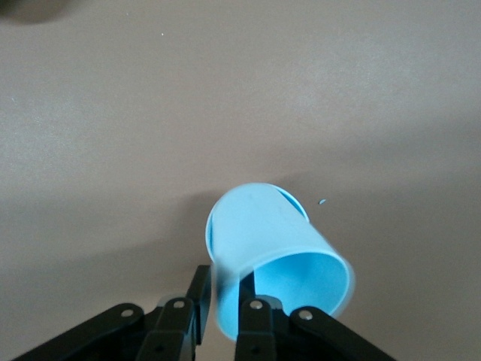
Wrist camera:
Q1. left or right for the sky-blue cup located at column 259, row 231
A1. right

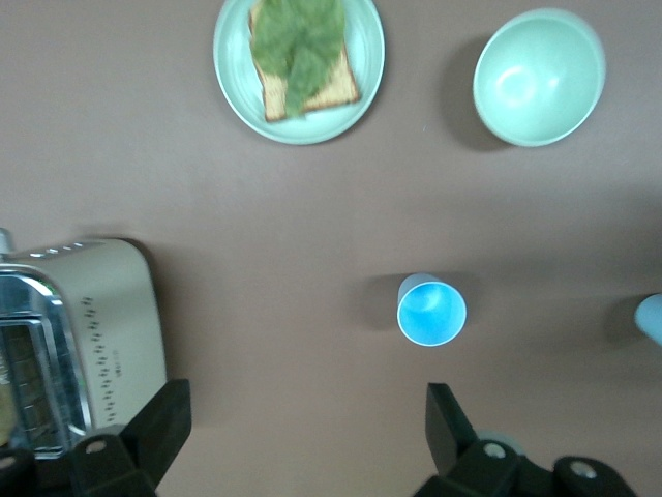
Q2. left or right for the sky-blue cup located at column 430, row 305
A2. right

